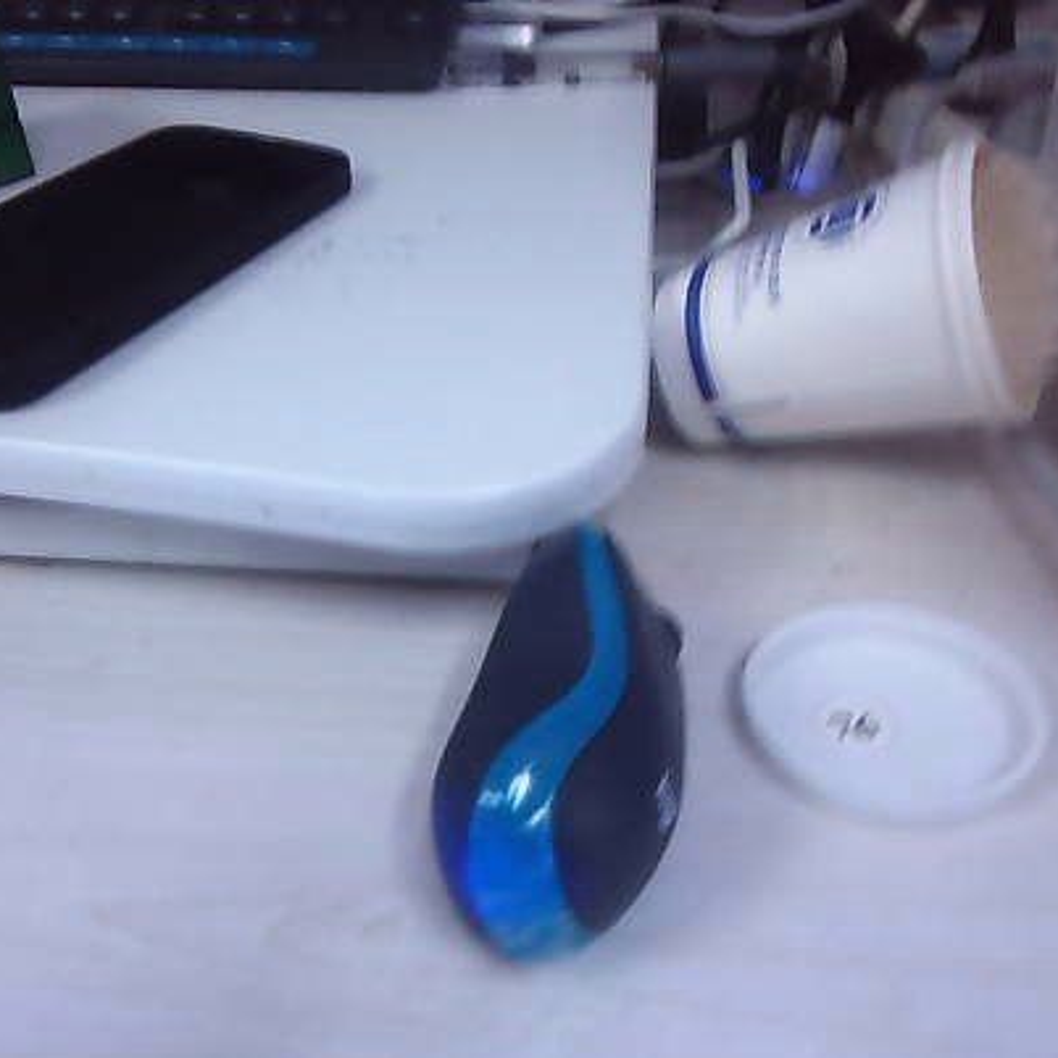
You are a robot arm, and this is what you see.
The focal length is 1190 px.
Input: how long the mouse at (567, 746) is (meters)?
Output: Roughly 0.08 meters
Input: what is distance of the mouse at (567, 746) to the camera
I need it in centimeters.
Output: Roughly 21 centimeters
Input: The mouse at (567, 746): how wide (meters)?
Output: Roughly 0.04 meters
